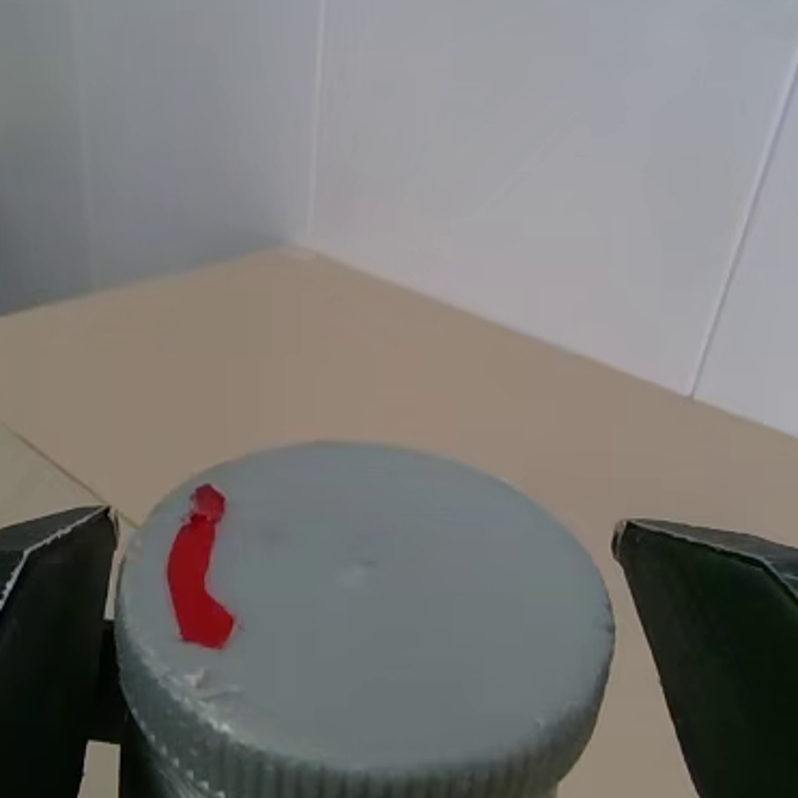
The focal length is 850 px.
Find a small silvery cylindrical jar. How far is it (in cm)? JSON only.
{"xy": [366, 637], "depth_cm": 7.2}
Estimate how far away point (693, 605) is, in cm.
8.1
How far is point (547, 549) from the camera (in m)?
0.086
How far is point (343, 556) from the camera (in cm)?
7.7
